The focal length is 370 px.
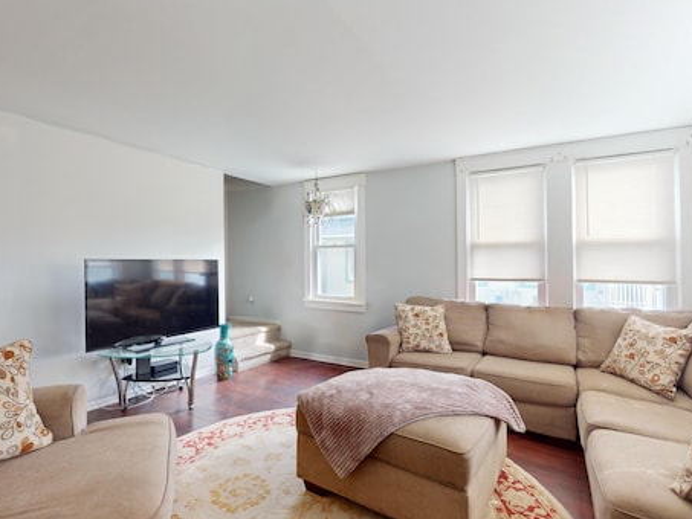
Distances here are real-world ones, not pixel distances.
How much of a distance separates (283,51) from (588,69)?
1796 millimetres

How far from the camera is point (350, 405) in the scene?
1939mm

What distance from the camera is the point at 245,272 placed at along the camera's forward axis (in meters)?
5.57

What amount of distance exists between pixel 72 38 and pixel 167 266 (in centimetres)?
204

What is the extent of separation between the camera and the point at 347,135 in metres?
3.32

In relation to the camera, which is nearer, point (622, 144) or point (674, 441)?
point (674, 441)

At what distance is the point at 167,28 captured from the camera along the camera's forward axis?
1.76m

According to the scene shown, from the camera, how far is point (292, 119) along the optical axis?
9.64ft

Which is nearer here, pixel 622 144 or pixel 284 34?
pixel 284 34

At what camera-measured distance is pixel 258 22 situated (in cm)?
175

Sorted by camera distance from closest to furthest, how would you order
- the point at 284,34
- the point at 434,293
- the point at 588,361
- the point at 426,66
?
the point at 284,34
the point at 426,66
the point at 588,361
the point at 434,293

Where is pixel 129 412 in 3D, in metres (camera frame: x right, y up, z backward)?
(-1.88, -1.32, -3.12)

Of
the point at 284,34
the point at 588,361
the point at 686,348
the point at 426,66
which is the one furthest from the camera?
the point at 588,361

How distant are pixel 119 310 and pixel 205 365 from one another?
1377 millimetres

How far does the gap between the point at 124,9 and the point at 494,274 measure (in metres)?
3.70

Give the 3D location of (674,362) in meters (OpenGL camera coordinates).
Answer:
(2.18, -0.69, -2.57)

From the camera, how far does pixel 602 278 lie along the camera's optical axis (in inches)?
138

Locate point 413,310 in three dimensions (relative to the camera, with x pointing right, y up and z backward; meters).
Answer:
(0.65, -0.51, -3.71)

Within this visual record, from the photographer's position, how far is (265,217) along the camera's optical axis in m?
5.37

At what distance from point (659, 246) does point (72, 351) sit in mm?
5121

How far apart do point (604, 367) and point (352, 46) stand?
9.64 feet

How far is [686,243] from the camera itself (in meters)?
3.21
